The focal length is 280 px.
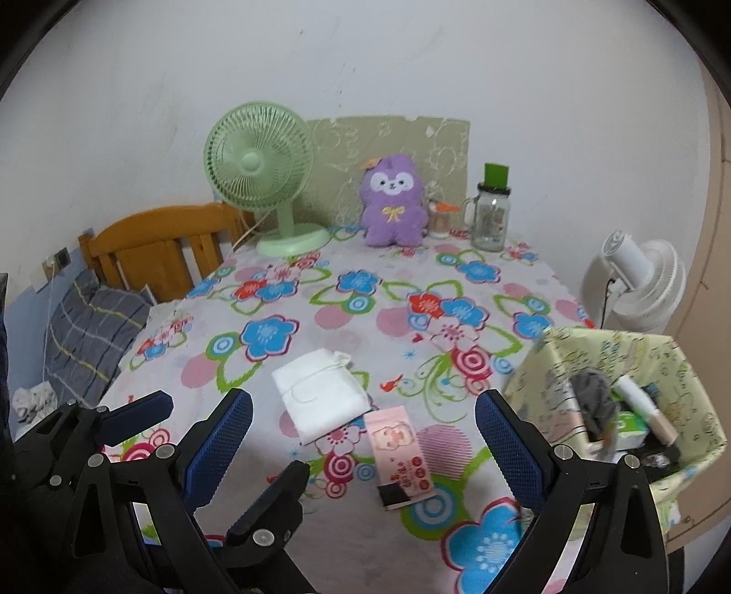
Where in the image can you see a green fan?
(260, 164)

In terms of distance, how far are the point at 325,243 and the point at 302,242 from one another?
56 millimetres

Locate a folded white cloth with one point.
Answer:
(320, 395)

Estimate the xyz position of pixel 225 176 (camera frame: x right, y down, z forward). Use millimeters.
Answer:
(-257, -253, 432)

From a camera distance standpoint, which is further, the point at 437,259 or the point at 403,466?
the point at 437,259

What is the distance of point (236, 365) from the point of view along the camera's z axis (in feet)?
1.03

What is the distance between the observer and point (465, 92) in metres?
0.47

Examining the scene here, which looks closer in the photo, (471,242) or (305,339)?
(305,339)

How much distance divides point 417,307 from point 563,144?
609 millimetres

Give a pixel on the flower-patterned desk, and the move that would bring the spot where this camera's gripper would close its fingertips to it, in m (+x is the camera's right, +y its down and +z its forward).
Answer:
[320, 320], offset (-0.059, -0.027, 0.249)

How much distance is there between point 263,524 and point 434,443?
0.19 meters

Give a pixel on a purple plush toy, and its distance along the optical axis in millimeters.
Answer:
[394, 206], 539 millimeters

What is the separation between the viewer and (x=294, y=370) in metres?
0.27

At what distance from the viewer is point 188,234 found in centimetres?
71.2

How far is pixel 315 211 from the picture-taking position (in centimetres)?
68.8

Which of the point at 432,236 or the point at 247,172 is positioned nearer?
the point at 247,172

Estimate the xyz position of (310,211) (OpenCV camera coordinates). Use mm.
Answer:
(-136, -263, 689)

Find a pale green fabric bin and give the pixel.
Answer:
(640, 366)

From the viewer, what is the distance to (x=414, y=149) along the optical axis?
572 mm

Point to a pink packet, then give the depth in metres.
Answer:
[402, 457], 0.208 metres

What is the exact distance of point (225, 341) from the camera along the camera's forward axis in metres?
0.35

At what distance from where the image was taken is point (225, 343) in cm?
34.7

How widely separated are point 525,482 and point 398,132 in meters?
0.68
